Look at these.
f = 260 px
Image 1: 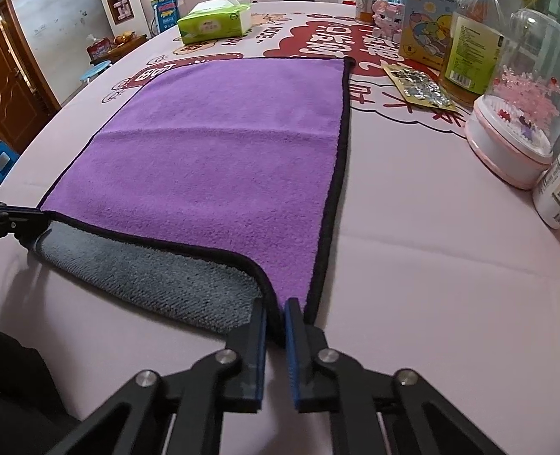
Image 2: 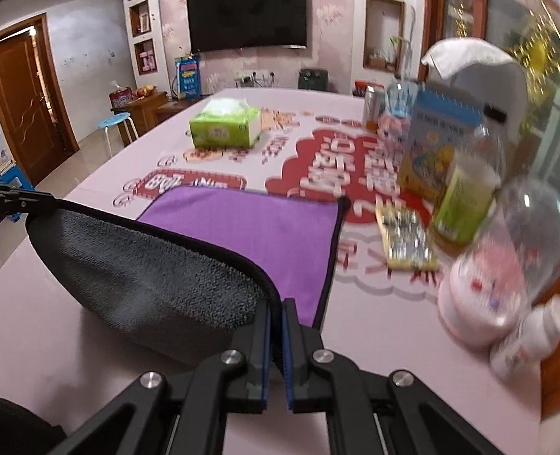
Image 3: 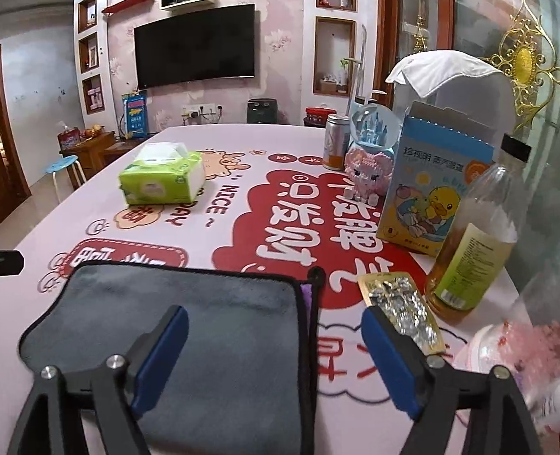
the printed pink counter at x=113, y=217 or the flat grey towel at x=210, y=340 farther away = The printed pink counter
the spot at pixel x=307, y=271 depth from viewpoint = 30.2 centimetres
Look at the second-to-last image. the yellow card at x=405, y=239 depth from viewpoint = 31.5 centimetres
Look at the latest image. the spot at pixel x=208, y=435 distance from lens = 13.0 centimetres
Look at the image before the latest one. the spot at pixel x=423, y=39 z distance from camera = 104.0 centimetres
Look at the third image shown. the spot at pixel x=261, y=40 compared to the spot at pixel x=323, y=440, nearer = The spot at pixel x=323, y=440
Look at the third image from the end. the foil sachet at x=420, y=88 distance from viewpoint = 24.9 centimetres
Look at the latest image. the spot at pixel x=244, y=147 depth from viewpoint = 64.2 centimetres
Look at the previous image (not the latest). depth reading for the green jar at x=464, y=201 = 25.1 centimetres
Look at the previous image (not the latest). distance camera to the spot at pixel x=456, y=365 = 19.4 centimetres
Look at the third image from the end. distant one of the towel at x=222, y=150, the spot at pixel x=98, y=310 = The towel at x=222, y=150
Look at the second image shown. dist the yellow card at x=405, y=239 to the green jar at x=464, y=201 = 9.7 centimetres
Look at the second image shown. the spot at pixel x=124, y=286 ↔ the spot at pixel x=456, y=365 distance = 31.3 centimetres
